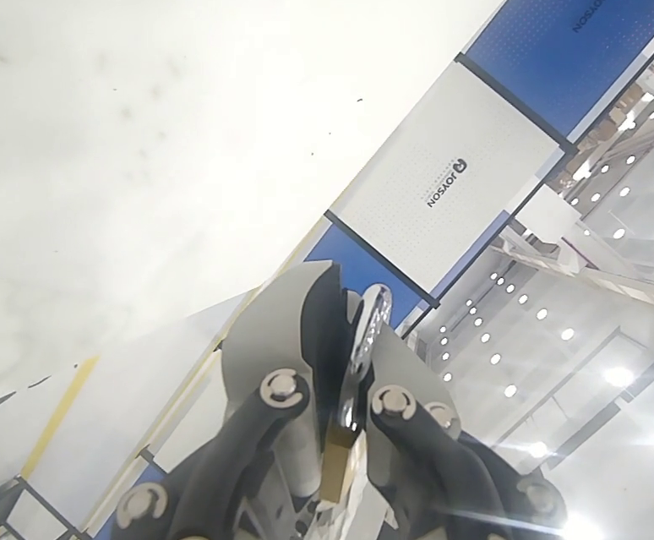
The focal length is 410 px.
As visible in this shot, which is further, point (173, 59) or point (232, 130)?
point (232, 130)

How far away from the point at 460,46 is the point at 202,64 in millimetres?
487

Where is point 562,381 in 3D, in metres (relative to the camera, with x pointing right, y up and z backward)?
(3.590, -1.688, -5.768)

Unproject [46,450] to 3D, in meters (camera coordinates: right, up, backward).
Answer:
(-1.559, -0.994, -2.197)

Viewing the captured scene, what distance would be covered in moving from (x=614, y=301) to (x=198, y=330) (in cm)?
584.0

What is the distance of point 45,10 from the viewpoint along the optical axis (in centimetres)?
13.4

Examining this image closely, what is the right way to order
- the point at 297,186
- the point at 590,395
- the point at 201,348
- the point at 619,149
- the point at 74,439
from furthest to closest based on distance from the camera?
1. the point at 619,149
2. the point at 590,395
3. the point at 201,348
4. the point at 74,439
5. the point at 297,186

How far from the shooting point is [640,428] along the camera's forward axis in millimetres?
4528

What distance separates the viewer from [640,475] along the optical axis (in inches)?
167.31

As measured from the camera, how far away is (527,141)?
2835 millimetres

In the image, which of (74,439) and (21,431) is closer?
(21,431)

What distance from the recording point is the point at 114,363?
2148 millimetres

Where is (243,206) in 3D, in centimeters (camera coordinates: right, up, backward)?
(-7.7, 5.9, -38.9)

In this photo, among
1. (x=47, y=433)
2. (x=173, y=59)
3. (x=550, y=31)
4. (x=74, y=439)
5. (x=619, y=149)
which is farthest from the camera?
(x=619, y=149)

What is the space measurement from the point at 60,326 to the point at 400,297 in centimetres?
302.5

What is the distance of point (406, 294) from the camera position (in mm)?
3180

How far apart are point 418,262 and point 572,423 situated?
4246 mm

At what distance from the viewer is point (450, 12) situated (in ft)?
1.473

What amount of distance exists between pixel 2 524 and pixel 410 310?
9.430 ft

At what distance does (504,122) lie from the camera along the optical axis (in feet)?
9.411

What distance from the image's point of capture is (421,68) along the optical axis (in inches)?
20.34

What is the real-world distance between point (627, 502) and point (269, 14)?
20.064ft

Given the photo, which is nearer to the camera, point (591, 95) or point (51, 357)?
point (51, 357)
